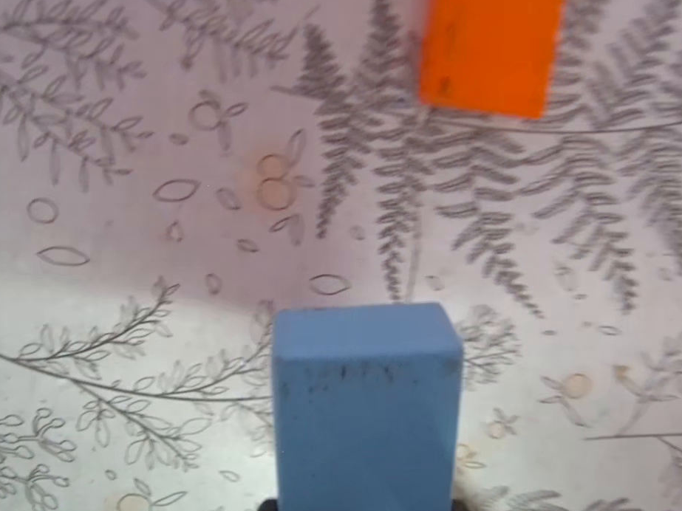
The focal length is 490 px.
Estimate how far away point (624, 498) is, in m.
0.162
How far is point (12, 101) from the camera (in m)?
0.111
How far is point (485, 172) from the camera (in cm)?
13.0
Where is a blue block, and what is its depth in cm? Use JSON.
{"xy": [363, 363], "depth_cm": 7.2}
